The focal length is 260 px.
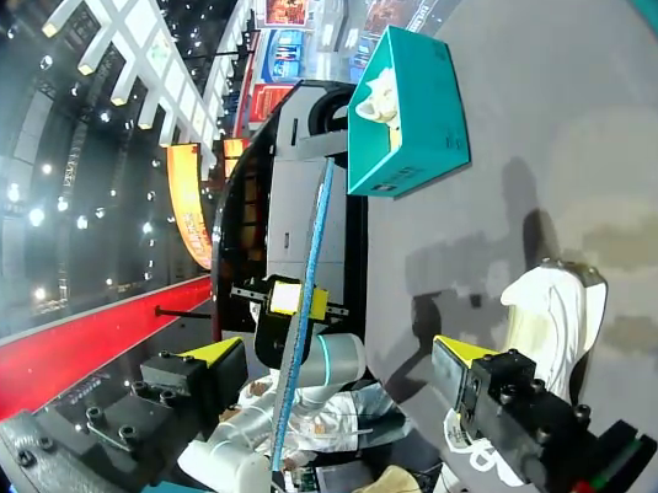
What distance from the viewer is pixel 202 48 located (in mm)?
5480

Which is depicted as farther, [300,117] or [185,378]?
[300,117]

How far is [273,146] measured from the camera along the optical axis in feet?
8.55

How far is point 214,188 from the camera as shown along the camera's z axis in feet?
21.17

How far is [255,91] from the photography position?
649.7cm

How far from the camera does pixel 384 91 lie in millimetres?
527

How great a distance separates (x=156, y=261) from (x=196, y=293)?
1431 millimetres

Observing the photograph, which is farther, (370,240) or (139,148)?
(139,148)

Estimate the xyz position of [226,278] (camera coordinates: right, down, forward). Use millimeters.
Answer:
(-1076, 333, 2590)

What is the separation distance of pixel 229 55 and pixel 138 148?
4205 mm

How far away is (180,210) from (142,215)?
3.671 ft

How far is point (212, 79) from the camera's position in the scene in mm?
6193

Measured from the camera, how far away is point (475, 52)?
0.32 metres

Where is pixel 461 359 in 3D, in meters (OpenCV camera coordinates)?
(0.049, 0.042, 0.081)

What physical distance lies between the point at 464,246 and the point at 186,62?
8.52 metres

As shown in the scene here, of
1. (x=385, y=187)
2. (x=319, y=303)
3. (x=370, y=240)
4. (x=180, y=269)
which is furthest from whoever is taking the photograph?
(x=180, y=269)

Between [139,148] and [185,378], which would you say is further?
[139,148]

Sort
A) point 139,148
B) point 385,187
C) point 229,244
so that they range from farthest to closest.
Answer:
point 139,148
point 229,244
point 385,187

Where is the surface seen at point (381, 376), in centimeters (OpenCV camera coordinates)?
(17.9, 44.8, 80.4)

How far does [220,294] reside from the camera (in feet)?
8.46

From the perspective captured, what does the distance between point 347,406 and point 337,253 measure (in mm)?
1692

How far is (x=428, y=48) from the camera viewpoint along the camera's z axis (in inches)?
15.25

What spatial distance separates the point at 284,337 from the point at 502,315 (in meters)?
0.31
